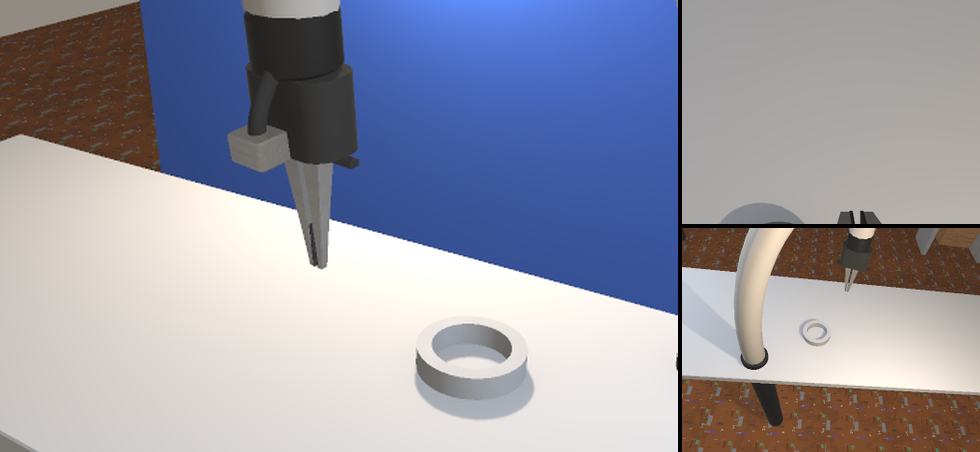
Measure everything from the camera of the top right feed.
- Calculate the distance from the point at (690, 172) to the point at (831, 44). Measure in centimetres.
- 19.3 centimetres
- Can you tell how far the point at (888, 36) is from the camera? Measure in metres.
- 0.242 metres
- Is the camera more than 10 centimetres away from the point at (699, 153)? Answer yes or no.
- yes
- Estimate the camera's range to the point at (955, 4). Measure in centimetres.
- 23.8 centimetres
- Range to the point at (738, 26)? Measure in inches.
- 9.7 inches
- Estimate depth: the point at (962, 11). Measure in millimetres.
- 238 millimetres
